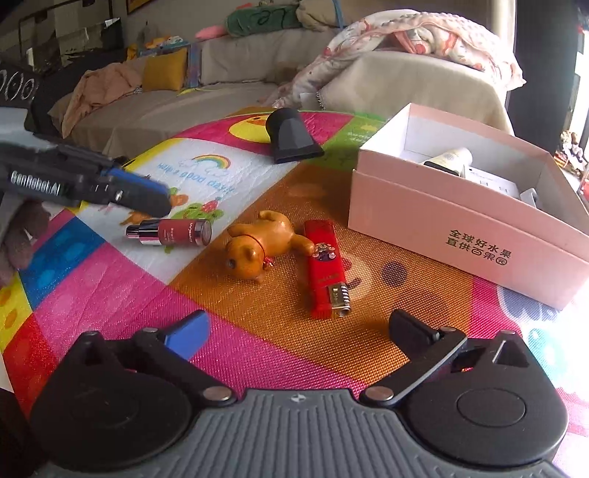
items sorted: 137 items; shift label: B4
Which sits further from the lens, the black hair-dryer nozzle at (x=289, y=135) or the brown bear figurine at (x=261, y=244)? The black hair-dryer nozzle
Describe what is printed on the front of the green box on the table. The box is pink rather than green, and it has dark Chinese characters printed on its front.
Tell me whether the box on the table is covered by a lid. No, it's open.
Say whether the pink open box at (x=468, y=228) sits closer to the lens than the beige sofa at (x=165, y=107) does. Yes
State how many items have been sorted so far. 137 items
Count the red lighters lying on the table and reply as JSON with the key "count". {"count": 1}
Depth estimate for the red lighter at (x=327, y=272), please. About 6.4 inches
